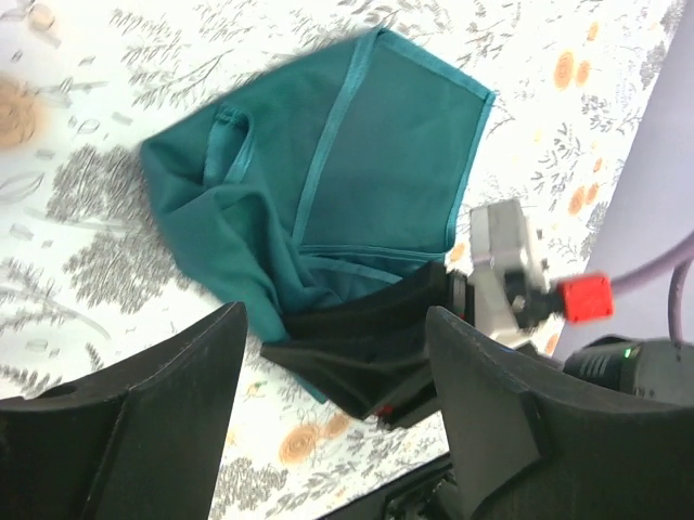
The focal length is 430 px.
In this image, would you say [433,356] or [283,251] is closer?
[433,356]

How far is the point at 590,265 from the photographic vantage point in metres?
0.658

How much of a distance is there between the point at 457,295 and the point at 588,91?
36.6cm

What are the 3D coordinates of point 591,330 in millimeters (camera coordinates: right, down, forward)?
(398, 106, 663)

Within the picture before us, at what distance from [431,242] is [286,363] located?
0.176 m

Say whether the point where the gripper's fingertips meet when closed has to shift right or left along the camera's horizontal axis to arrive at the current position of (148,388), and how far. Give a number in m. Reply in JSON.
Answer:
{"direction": "left", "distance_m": 0.034}

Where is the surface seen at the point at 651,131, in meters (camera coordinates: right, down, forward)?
(0.444, -0.188, 0.596)

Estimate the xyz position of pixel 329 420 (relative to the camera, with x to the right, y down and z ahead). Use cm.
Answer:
(-0.8, 14.0, 37.9)

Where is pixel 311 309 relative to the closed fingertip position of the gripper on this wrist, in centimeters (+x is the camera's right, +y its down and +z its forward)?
(-1.6, 1.2, 13.5)

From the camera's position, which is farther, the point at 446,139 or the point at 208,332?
the point at 446,139

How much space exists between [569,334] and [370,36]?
611 millimetres

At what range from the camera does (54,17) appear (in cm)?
17.3

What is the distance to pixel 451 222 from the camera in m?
0.385

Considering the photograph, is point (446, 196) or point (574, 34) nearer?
point (446, 196)

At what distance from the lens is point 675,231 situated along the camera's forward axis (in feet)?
1.901

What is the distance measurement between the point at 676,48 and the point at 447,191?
479 millimetres

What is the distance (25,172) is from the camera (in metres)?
0.185

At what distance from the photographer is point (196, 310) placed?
0.854 feet

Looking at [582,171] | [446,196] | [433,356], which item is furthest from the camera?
[582,171]

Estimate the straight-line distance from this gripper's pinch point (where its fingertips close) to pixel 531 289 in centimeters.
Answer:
8.8

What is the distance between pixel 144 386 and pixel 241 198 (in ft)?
0.549

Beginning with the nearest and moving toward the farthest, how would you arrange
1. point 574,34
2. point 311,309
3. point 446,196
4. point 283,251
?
point 283,251
point 311,309
point 446,196
point 574,34

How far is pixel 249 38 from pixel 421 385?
0.680ft

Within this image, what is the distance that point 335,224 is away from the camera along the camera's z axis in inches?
11.99

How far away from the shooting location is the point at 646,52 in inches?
20.10

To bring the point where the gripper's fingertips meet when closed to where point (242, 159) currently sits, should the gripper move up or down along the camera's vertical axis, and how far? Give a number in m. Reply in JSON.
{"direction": "up", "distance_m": 0.077}

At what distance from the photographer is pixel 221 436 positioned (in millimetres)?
123
